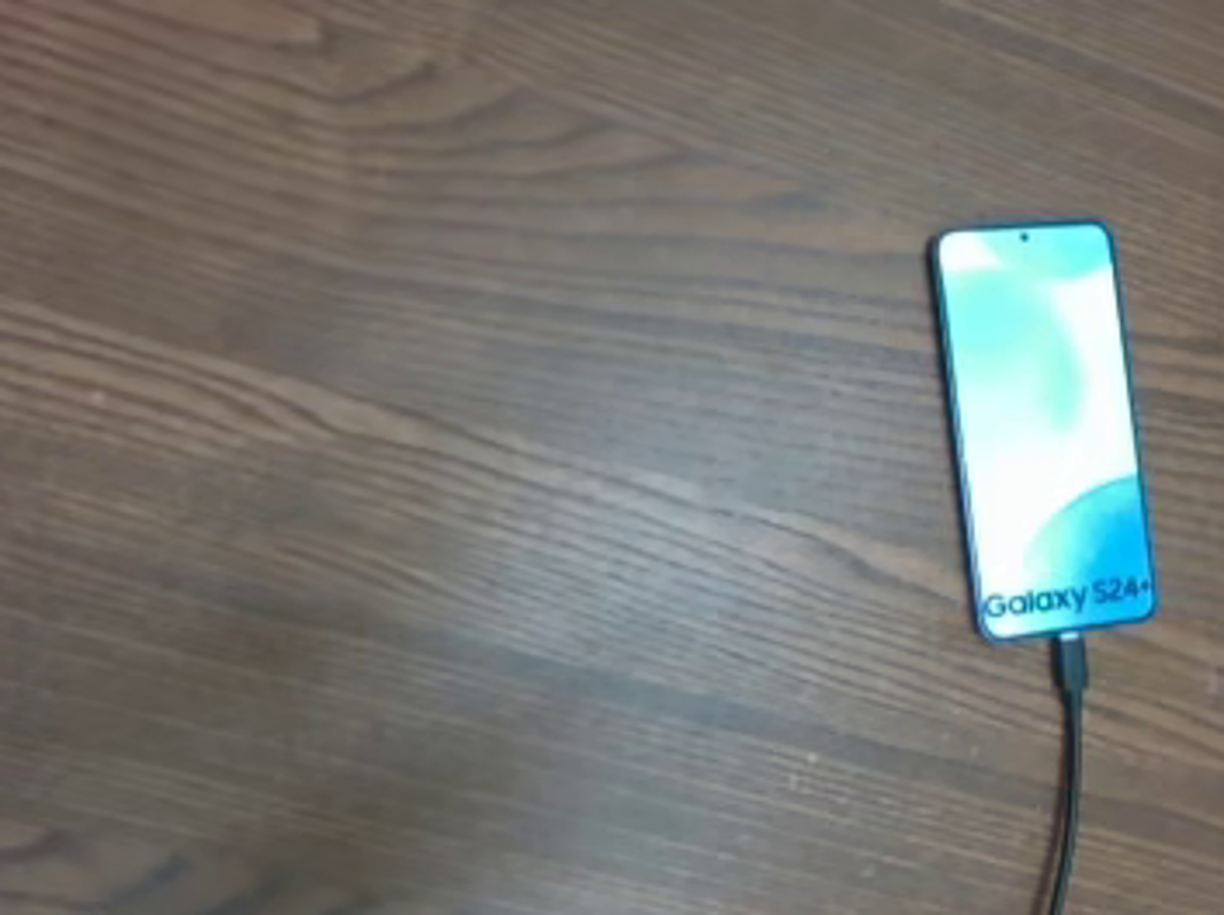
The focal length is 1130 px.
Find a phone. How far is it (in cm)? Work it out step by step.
Location: (1031, 310)
Edges: (1018, 225), (1071, 634)
Apparent size = √((1071 - 1018)² + (634 - 225)²) = 412 px
True size ≈ 15.7 cm
Distance = focal length × true size / apparent size = 1130 × 15.7 / 412 = 43.1 cm
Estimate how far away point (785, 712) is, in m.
0.41
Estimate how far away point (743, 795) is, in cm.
41.0
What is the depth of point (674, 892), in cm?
40.4
